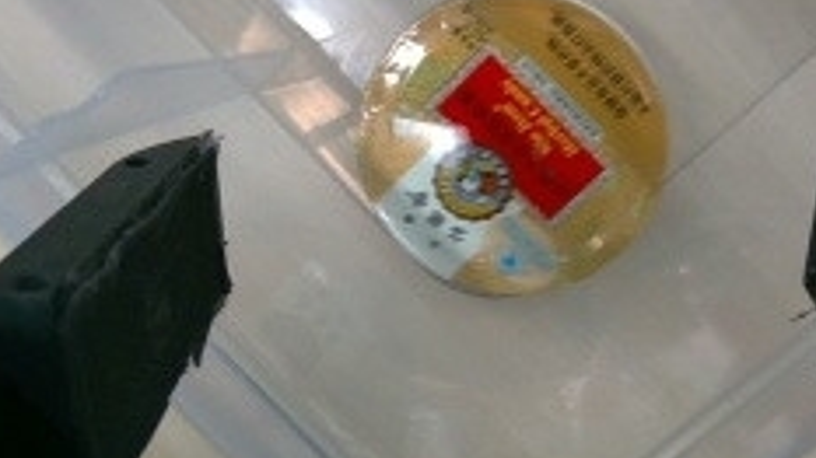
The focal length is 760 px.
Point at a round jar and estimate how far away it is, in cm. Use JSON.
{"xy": [509, 134], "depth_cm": 16.6}
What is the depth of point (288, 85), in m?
0.199
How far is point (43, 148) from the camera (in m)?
0.206
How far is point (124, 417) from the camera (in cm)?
7.1
